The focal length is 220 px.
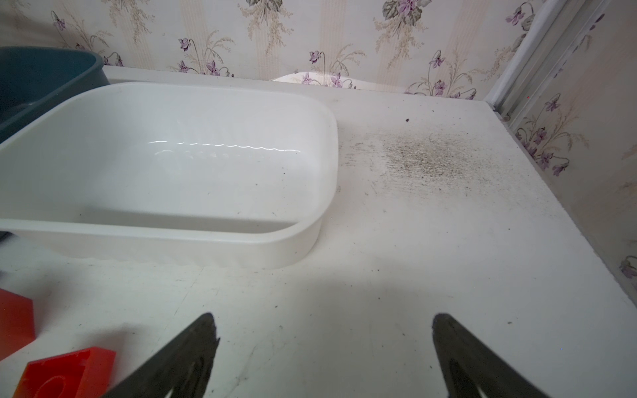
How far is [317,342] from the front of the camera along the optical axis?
153 mm

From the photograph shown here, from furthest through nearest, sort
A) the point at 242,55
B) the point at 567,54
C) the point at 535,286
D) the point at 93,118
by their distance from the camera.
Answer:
the point at 242,55, the point at 567,54, the point at 93,118, the point at 535,286

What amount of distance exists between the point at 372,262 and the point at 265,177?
13.3cm

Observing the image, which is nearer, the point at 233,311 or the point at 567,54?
the point at 233,311

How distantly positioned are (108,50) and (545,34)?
730 millimetres

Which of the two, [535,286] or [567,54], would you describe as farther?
[567,54]

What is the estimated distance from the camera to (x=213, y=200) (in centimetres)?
21.8

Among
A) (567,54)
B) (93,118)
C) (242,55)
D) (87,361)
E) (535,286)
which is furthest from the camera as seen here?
(242,55)

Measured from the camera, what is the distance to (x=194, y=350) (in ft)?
0.27

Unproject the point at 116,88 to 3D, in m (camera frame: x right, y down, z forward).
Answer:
(-0.205, -0.104, 0.227)

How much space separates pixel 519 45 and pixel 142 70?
0.64 meters

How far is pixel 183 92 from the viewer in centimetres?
24.7

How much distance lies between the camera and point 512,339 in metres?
0.16

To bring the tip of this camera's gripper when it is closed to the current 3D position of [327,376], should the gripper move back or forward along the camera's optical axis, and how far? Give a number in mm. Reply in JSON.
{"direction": "forward", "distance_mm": 47}

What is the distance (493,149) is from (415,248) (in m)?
0.21

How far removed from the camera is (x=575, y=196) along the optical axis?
279mm

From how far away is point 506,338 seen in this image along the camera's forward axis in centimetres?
16.1

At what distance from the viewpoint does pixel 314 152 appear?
0.26 metres

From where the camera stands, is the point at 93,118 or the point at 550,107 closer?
the point at 93,118

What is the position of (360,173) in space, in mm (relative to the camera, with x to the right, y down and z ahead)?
(48, -26, 256)

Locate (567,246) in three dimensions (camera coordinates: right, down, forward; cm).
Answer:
(24.0, 4.4, 21.4)

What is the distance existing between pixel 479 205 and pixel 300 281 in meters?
0.20

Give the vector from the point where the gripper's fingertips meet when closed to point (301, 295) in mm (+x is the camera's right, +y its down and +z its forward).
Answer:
(-14, 19, 77)

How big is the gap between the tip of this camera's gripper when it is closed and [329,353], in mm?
72

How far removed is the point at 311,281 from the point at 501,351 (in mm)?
141

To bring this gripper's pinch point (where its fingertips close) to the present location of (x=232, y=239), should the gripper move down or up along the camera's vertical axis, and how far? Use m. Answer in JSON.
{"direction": "up", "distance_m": 0.026}

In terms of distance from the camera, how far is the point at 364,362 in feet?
0.48
